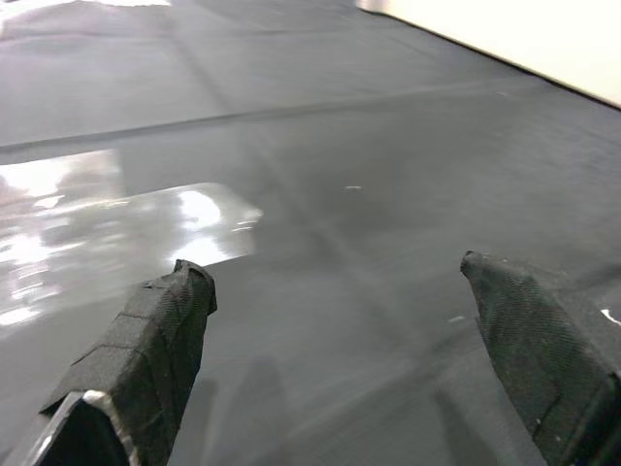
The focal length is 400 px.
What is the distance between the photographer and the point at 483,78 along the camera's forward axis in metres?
0.372

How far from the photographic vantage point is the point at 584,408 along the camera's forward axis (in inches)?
2.47

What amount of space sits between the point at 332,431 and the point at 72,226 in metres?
0.145

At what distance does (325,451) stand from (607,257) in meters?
0.171

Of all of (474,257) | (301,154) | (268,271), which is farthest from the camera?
(301,154)

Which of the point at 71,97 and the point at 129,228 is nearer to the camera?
the point at 129,228

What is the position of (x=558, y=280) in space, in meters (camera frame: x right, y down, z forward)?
(0.048, 0.009, 0.077)

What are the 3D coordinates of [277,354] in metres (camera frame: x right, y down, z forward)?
(-0.014, 0.044, 0.144)

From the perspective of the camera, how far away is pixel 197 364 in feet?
0.301

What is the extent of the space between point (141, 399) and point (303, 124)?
23.8 cm

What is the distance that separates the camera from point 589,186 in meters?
0.242

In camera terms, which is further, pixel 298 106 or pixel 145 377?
pixel 298 106

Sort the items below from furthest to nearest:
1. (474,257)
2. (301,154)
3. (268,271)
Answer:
(301,154)
(268,271)
(474,257)

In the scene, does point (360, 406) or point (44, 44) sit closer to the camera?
point (360, 406)

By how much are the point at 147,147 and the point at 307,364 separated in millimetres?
176

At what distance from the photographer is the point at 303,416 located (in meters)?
0.128

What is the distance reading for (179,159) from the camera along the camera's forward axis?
0.235 metres

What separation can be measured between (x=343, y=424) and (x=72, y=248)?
0.134 meters

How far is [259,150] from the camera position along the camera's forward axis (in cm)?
24.9

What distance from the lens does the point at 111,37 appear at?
15.54 inches

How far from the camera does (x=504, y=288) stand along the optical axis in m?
0.087

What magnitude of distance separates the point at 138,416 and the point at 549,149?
30.0 cm

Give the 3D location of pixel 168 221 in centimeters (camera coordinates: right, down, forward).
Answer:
(-7.1, -0.7, 18.9)
